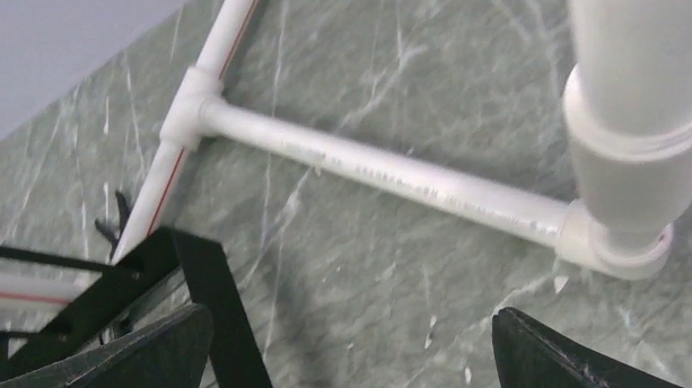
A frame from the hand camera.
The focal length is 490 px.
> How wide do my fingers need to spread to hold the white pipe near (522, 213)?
~2.4 centimetres
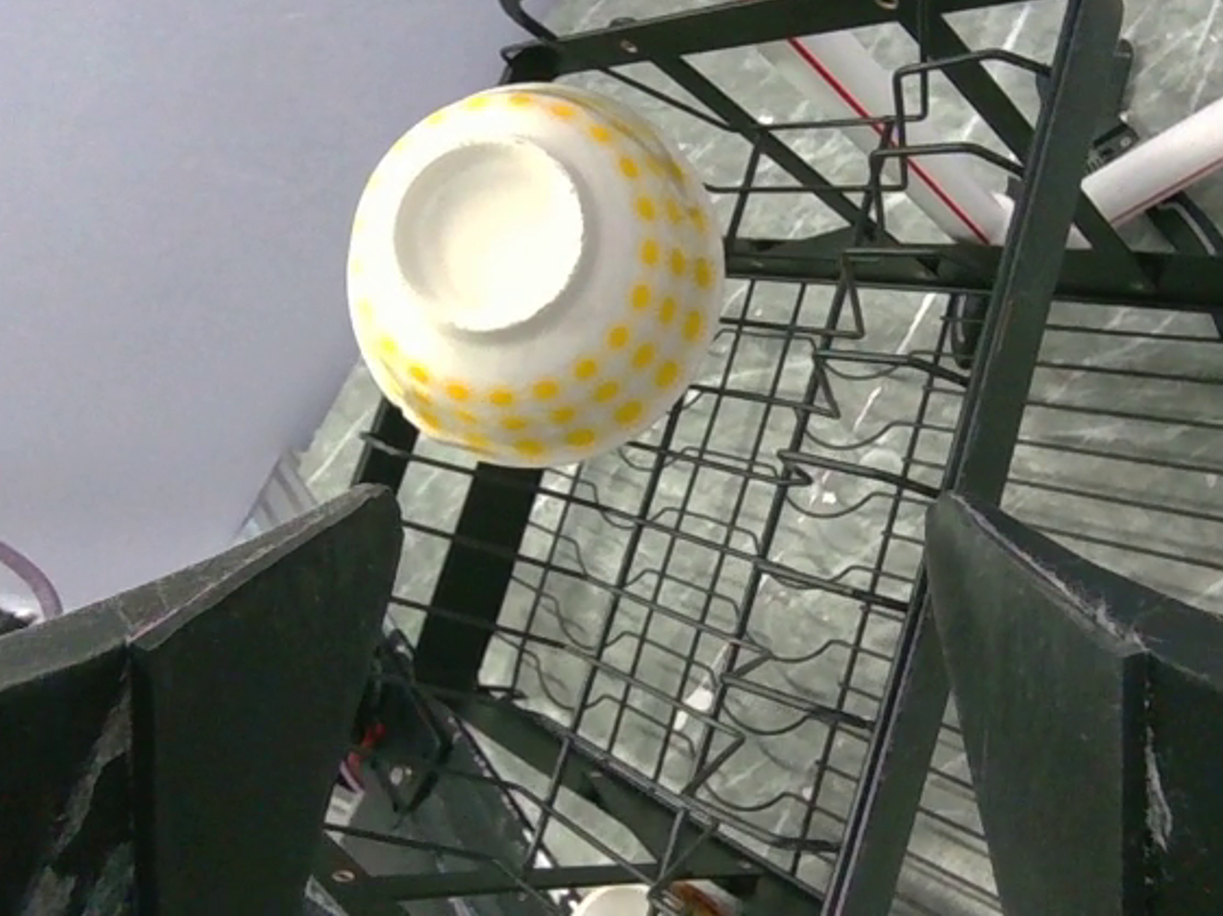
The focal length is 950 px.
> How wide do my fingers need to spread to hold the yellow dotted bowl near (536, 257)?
~10.6 centimetres
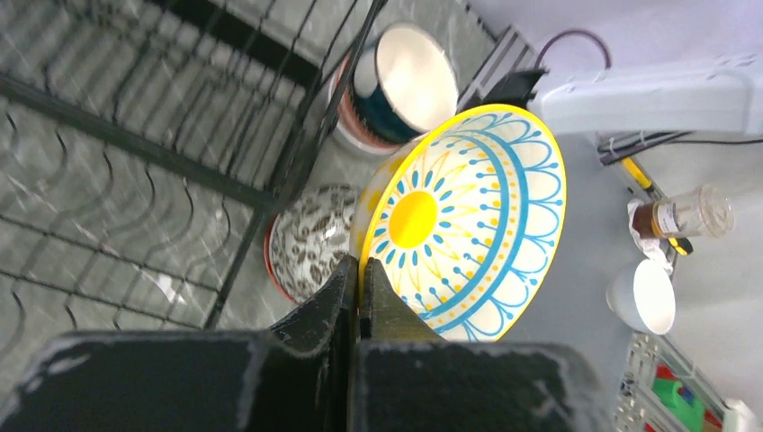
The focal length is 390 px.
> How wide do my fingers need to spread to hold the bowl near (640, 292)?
~11.6 centimetres
